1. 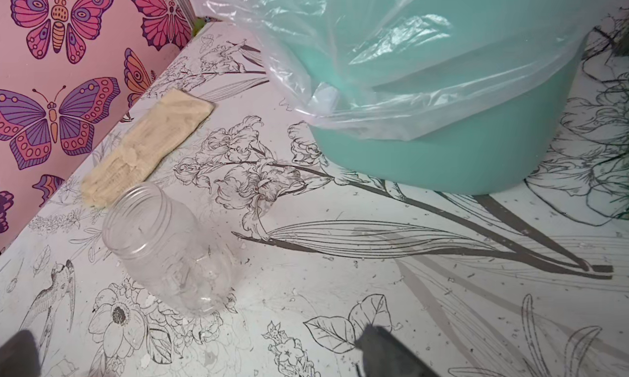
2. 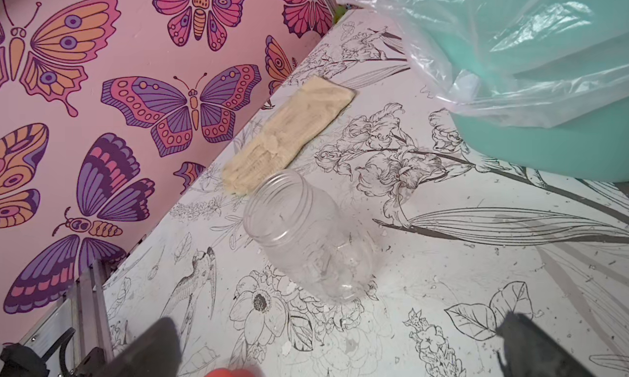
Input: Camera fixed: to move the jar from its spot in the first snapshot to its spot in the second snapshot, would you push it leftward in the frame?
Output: No
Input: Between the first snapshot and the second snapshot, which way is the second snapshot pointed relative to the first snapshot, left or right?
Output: Left
